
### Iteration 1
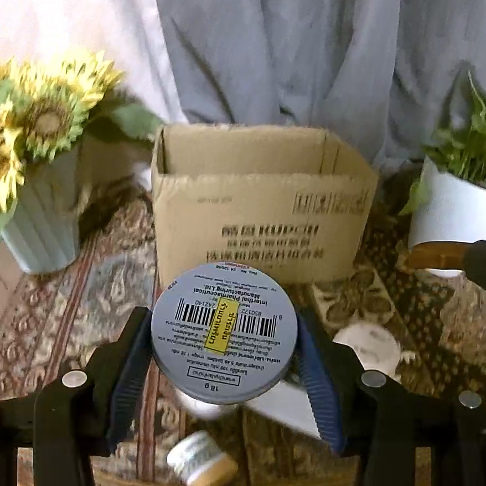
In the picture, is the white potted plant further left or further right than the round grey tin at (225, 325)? right
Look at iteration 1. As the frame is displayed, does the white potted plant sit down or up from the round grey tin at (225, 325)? up
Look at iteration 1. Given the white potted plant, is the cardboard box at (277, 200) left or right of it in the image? left

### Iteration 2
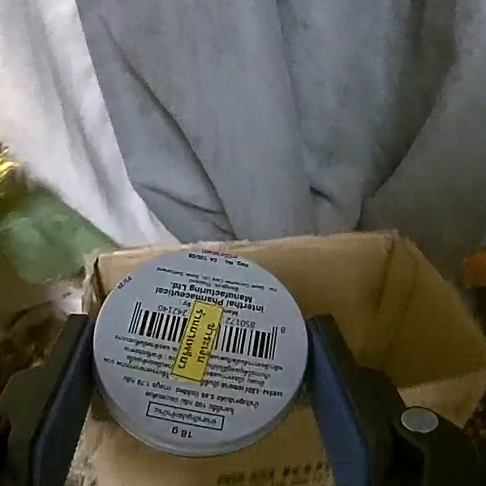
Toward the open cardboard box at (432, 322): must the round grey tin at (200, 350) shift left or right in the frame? right
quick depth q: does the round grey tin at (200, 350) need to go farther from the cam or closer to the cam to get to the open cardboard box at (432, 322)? farther
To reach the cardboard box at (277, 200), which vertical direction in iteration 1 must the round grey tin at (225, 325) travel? up
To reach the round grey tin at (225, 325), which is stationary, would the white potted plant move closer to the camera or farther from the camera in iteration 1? closer
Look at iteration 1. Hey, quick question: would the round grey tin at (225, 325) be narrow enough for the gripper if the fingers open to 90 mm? Yes
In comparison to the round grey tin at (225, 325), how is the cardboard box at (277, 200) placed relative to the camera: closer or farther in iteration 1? farther
